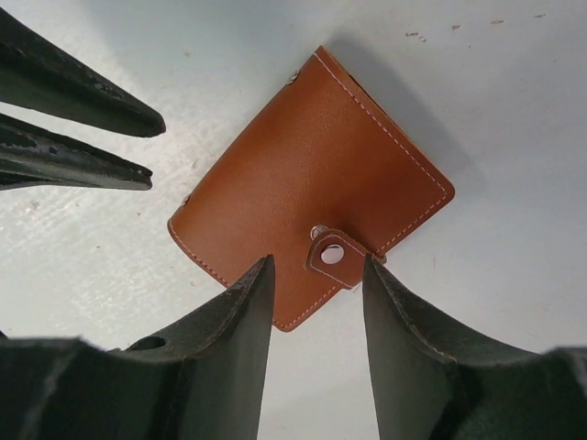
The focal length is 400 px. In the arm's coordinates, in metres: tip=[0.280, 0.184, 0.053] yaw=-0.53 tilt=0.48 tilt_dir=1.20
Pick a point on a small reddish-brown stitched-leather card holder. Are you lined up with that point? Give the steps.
Small reddish-brown stitched-leather card holder: at (322, 187)
Where the gripper would land: (319, 253)
Error right in the picture: about 0.000 m
Error up in the picture: about 0.023 m
Picture right, in the arm's axes = (cos(yaw), sin(yaw)) = (cos(-0.53), sin(-0.53)) = (0.863, -0.506)
Picture up, in the arm's axes = (-sin(yaw), cos(yaw)) = (0.506, 0.863)
Move = error right * picture right + error up * picture up = 0.000 * (0.863, -0.506) + 0.023 * (0.506, 0.863) = (0.012, 0.020) m
New position = tip + move = (0.280, 0.184) + (0.012, 0.020) = (0.292, 0.204) m
Length of the move = sqrt(0.012^2 + 0.020^2) = 0.023 m
Lined up (within 0.02 m)? 0.023 >= 0.02, so no
